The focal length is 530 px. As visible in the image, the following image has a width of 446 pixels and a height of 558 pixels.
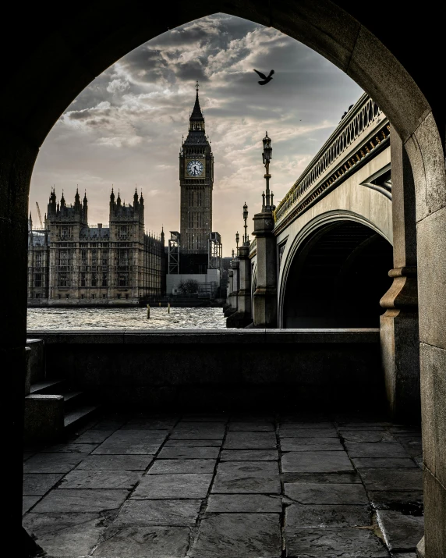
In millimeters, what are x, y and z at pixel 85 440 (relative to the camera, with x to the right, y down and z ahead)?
(-1216, 1427, 4664)

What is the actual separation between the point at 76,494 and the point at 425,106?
2.97 m

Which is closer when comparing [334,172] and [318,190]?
[334,172]

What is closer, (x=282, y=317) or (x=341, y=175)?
(x=341, y=175)

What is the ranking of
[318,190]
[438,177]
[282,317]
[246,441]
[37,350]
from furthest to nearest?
[282,317], [318,190], [37,350], [246,441], [438,177]

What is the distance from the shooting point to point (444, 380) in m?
2.11

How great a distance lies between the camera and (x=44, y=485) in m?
3.53

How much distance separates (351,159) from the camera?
995 cm

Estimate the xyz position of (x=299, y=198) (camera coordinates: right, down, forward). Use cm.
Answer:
(234, -245, 1608)

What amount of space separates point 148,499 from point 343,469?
1427mm

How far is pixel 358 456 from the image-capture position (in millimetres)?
4094

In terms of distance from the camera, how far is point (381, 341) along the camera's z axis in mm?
5879

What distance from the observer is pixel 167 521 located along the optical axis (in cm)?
292

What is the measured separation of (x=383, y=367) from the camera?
581cm

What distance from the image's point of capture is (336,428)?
4.98m

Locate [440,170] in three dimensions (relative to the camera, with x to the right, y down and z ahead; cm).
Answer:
(87, -43, 210)

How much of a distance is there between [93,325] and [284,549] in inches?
1892

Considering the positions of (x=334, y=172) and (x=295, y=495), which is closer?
(x=295, y=495)

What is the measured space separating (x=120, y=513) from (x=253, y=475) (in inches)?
40.3

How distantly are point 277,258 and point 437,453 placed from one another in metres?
21.4

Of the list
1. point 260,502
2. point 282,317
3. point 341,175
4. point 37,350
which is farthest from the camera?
point 282,317

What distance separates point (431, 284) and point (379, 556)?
51.5 inches

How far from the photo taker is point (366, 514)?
2.98 meters
